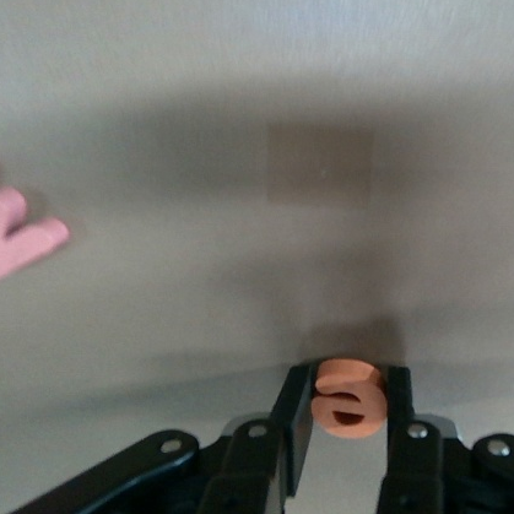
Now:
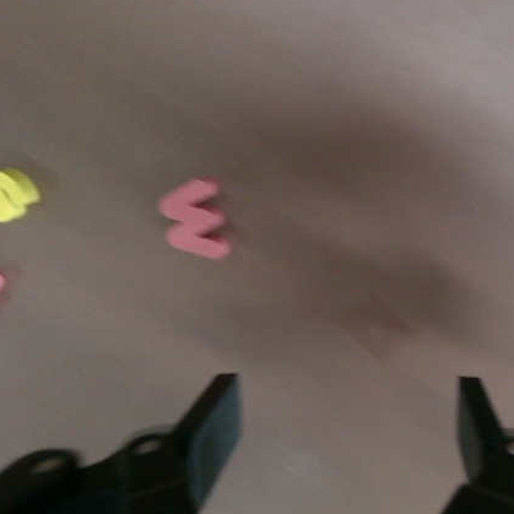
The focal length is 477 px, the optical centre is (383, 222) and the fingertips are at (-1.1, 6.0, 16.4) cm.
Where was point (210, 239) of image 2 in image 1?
[29, 228]
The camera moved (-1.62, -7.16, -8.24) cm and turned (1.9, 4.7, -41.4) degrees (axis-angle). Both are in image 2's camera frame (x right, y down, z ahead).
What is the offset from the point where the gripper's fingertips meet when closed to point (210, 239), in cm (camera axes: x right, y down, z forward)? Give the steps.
Match in image 1: (29, 228)
Lens distortion: small
Corrected for the turn = (29, 228) rotated by (-1.9, -4.7, 41.4) degrees = (57, -19)
Disparity in y = -19 - 239 = -258 px
Pixels from centre = -19 - 222 = -241 px
Depth = (focal length · move down - pixels from centre · move ahead) / disparity = (477 · (-7.16) - (-241) · (-8.24)) / (-258) = (-3415.32 - 1985.84) / (-258) = -5401.16 / (-258) = 20.9 cm
Right of the camera = (x - centre x) · depth / focal length = (210 - 383) · 20.9 / 477 = -7.6 cm
Down from the camera = (y - centre y) · depth / focal length = (239 - 222) · 20.9 / 477 = 0.7 cm
Offset = (right, down, depth) - fingertips = (-7.6, 0.7, 20.9) - (-1.1, 6.0, 16.4) = (-6.5, -5.3, 4.5) cm
Is that point where the fingertips would close? no
